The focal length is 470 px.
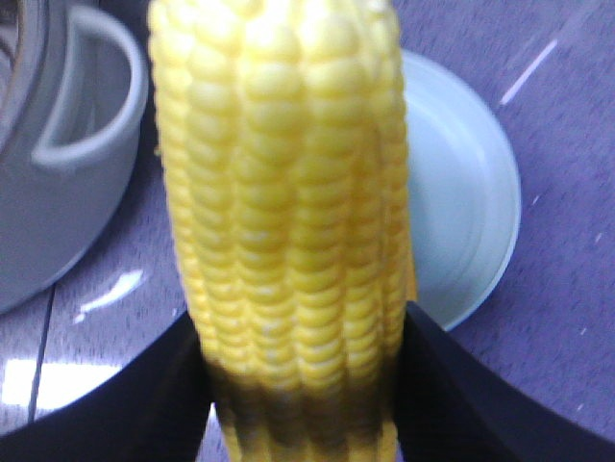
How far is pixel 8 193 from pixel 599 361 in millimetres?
336

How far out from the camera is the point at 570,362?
0.298 metres

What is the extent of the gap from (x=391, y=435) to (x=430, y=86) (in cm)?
24.6

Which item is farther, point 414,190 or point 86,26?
point 414,190

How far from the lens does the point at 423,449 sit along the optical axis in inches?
3.67

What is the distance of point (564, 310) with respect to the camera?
30.4cm

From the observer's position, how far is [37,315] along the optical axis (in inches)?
11.49

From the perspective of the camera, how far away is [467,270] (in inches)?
11.61

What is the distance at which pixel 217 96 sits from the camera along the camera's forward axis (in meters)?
0.067

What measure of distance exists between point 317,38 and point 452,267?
25.8 cm

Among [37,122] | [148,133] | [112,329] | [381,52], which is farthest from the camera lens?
[148,133]

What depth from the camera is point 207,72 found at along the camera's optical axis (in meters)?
0.066

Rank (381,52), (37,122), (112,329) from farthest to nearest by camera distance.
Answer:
(112,329)
(37,122)
(381,52)

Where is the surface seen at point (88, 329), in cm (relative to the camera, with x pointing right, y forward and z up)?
(-13.4, 29.0, -6.9)

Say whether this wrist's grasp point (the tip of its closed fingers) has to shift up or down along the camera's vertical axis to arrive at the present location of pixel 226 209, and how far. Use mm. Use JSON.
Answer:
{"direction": "up", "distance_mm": 31}

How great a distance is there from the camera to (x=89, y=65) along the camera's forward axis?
0.213 metres

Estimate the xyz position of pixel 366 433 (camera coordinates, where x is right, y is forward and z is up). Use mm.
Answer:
(12, 101, -46)

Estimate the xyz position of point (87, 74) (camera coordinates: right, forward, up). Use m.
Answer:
(-0.098, 0.211, 0.063)

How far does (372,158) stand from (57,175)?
0.189 m

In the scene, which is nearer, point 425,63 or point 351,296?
point 351,296

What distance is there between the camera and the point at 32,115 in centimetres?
18.6

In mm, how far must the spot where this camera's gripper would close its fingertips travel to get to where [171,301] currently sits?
195

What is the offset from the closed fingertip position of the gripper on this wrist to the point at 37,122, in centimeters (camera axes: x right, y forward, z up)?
(-10.7, 6.8, 6.7)

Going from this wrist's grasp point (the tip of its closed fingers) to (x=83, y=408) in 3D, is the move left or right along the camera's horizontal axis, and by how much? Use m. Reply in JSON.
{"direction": "left", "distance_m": 0.033}

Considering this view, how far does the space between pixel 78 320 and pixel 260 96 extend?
0.901ft

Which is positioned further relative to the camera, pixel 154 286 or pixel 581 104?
pixel 581 104
